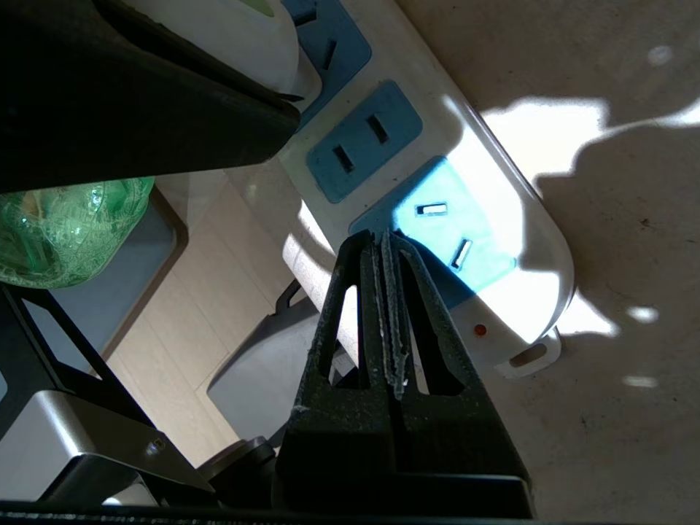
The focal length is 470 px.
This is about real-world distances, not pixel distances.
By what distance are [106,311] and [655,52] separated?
1.328m

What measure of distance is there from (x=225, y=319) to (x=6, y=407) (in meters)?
0.926

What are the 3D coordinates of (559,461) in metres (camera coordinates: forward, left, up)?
(0.139, -0.062, -0.059)

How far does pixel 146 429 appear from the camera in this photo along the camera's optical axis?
1.015 ft

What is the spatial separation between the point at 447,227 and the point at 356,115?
43mm

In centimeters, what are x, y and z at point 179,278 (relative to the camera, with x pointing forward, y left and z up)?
(130.6, 48.7, -4.7)

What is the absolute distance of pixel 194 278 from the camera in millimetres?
1274

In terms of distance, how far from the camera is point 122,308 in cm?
127.2

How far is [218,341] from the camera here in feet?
4.088

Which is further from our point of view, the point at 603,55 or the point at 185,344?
the point at 185,344

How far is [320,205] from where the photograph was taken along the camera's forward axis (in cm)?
15.0

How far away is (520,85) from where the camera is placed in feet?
0.444

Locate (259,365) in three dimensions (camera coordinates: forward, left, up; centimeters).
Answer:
(75.1, 14.8, -16.7)

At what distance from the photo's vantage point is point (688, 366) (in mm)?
122

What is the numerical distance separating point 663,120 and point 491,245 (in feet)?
0.172

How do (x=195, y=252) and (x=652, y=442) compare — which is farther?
(x=195, y=252)

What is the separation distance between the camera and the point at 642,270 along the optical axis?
0.125 metres

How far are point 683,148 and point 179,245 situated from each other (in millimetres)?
1289

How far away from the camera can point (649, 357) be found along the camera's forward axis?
12.6 cm

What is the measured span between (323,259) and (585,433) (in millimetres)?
99

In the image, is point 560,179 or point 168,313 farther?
point 168,313
